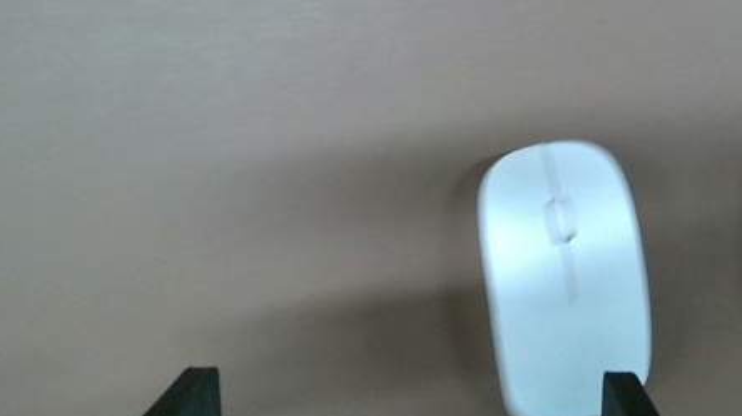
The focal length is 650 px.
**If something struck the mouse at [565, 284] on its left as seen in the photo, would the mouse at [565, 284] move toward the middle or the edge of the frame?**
The edge

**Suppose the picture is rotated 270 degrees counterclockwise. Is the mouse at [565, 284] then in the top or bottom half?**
Bottom

